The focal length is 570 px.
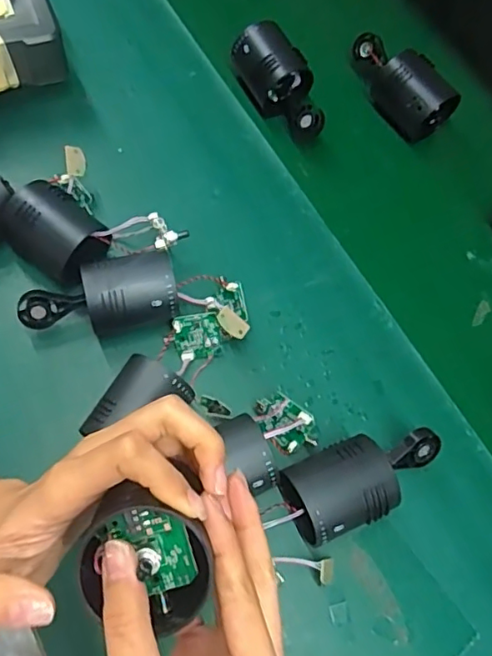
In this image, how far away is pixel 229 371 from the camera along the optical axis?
446 millimetres

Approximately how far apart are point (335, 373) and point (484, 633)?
206mm

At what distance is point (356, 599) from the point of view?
0.396 metres

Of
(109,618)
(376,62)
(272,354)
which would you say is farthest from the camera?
(376,62)

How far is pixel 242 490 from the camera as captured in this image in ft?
0.861

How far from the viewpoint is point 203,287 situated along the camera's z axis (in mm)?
455

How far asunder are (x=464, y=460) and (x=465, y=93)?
73.9cm

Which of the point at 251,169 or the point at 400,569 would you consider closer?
the point at 400,569

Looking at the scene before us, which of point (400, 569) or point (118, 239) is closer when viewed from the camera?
point (400, 569)

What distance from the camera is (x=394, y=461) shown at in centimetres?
40.4

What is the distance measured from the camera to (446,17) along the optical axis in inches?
36.60

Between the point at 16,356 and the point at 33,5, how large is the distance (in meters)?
0.293

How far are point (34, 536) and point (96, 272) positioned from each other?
214 millimetres

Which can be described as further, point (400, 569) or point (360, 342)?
point (360, 342)

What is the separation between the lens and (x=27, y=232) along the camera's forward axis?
0.418 metres

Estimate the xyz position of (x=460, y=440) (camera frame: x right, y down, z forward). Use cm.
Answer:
(16.6, 8.7, 44.7)

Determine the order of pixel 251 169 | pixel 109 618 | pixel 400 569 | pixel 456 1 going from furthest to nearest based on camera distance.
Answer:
pixel 456 1 > pixel 251 169 > pixel 400 569 > pixel 109 618

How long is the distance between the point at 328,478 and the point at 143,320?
0.173 metres

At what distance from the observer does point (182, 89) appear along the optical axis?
541 mm

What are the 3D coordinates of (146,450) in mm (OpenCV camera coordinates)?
(-39, 47, 217)

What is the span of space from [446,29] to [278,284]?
708mm

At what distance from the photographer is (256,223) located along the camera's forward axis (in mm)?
497

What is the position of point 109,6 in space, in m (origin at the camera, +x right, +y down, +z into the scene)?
(-0.140, -0.331, 0.574)
